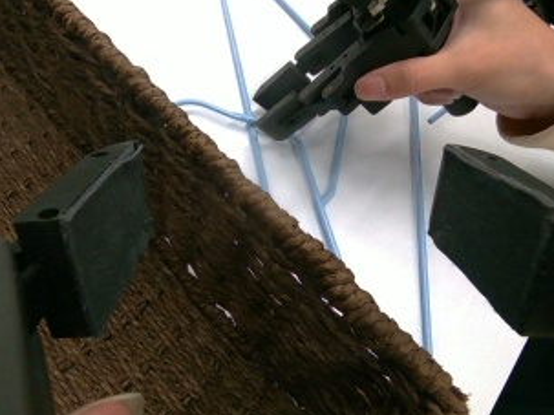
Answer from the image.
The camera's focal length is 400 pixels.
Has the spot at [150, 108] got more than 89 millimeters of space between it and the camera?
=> Yep
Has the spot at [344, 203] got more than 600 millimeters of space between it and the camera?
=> Nope
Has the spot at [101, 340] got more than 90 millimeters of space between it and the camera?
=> Yep
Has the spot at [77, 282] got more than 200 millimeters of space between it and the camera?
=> Nope
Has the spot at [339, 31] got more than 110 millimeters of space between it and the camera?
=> Yep
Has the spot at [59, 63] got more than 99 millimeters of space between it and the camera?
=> Yep
